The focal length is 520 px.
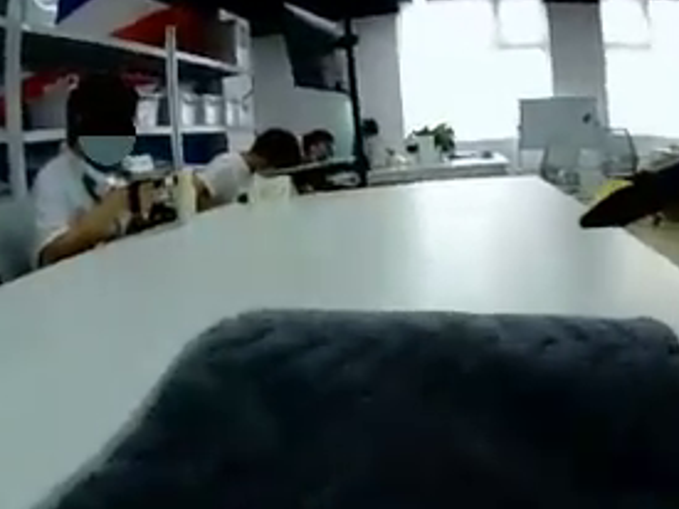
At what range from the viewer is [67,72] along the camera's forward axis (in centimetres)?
300.1

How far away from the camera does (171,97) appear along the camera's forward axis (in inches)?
142.27

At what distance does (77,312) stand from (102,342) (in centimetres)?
18.5

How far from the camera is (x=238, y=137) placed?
475.7cm

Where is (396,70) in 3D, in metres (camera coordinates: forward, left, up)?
(5.518, -0.541, 2.030)

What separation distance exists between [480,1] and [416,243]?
5.459 meters

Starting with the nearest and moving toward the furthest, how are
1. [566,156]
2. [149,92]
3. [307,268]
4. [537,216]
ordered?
[307,268] → [537,216] → [149,92] → [566,156]

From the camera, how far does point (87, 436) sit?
0.929 feet

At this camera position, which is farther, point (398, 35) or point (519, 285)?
point (398, 35)

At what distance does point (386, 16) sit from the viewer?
544.8 centimetres

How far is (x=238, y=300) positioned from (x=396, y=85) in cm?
539.2

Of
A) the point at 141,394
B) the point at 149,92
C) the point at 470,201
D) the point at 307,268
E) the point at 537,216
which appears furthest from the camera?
the point at 149,92

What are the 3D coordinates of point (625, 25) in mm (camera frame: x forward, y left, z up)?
(4923, -3074, 2734)

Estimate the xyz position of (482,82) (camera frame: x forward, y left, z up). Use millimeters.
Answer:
(5327, -1469, 1892)

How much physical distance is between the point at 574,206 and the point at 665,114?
5356 millimetres

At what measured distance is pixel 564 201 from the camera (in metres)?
0.976

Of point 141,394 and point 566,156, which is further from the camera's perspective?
point 566,156

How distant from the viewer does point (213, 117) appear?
4346 mm

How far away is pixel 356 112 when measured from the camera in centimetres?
215.5

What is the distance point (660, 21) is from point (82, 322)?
20.901 feet

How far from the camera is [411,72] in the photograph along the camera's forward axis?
5.487 m

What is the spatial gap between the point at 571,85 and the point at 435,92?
1530 mm
